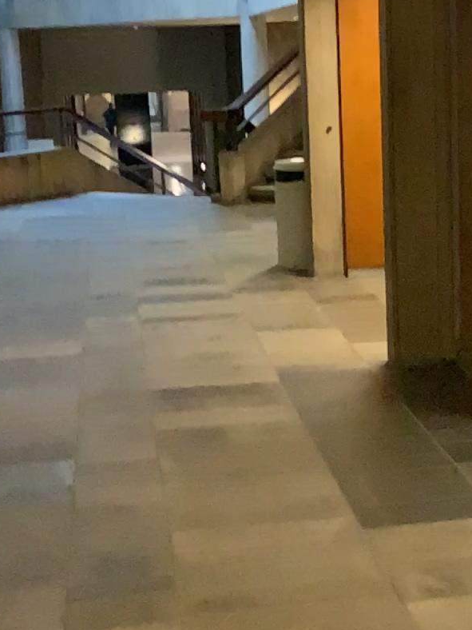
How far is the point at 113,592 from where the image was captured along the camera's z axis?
360 centimetres

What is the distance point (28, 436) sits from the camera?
500cm

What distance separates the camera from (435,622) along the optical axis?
3.31 m

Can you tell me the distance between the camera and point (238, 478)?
14.6 ft
